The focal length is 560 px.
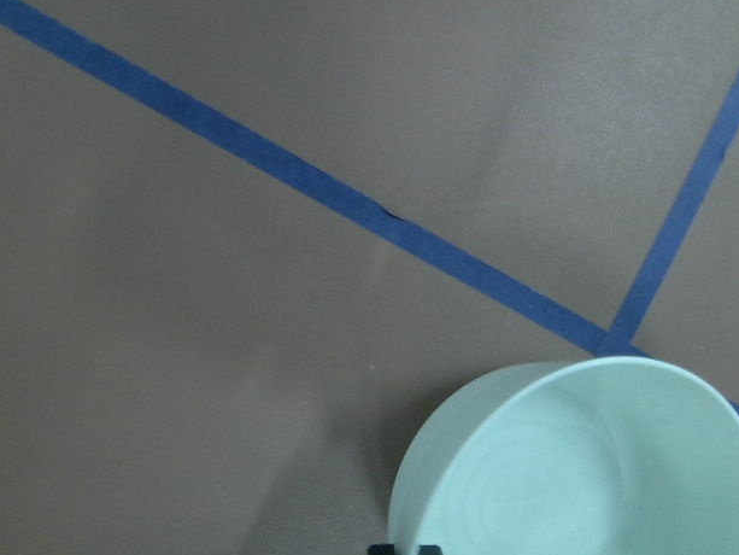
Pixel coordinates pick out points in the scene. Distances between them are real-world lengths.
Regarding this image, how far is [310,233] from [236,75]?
57mm

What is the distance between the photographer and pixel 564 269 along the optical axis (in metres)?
0.20

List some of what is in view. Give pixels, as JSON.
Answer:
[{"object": "water", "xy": [521, 490]}]

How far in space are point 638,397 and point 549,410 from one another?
1.14 inches

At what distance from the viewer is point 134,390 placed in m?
0.18

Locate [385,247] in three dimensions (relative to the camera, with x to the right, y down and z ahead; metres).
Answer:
(0.005, -0.010, 0.190)

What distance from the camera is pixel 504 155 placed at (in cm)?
19.3

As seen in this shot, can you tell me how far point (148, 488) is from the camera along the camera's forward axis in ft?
0.61

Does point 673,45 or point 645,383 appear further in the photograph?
point 673,45

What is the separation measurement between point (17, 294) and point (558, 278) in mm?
181

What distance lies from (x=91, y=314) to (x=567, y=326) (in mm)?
162

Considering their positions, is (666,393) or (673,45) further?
(673,45)

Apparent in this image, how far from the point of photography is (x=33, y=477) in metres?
0.18

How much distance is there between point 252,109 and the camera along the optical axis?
0.603 feet

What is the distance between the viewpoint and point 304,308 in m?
0.19

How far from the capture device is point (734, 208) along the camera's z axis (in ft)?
0.67

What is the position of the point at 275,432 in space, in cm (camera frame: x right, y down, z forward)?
(-3.2, 5.3, 19.0)
